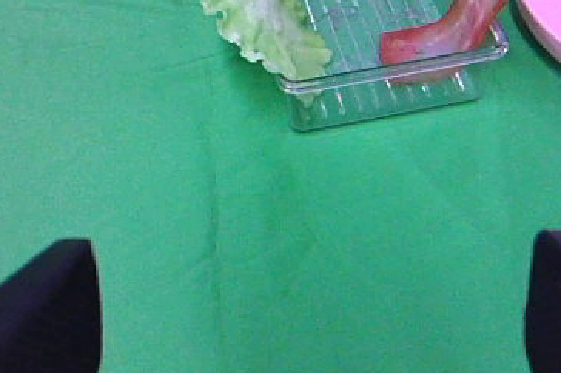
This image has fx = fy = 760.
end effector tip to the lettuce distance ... 0.319 metres
